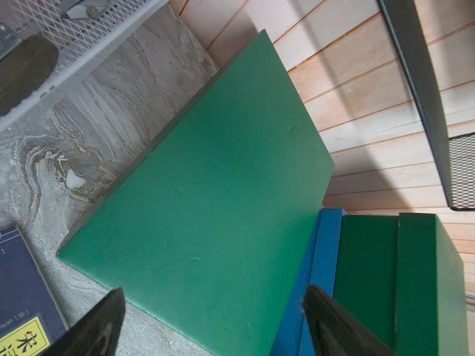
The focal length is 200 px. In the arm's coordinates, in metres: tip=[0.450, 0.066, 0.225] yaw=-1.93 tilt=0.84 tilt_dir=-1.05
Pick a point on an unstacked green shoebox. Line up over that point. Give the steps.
Unstacked green shoebox: at (212, 200)
Spot straight below the gripper: (154, 260)
Offset right in the image ≈ 0.056 m
Offset up in the image ≈ 0.048 m
Image right, in the arm's axes = (cos(yaw), sin(yaw)) = (cos(-1.93), sin(-1.93)) = (-0.352, -0.936)
Image up, in the arm's axes = (-sin(yaw), cos(yaw)) = (0.936, -0.352)
Move = offset right · image right + offset up · image up = 0.056 · (-0.352, -0.936) + 0.048 · (0.936, -0.352) = (0.025, -0.069) m
Target = tip + move = (0.450, 0.066) + (0.025, -0.069) = (0.475, -0.003) m
Length of the move = √(0.025² + (-0.069)²) = 0.073 m
Lined up before the move (within 0.02 m)? 0.073 ≥ 0.02, so no
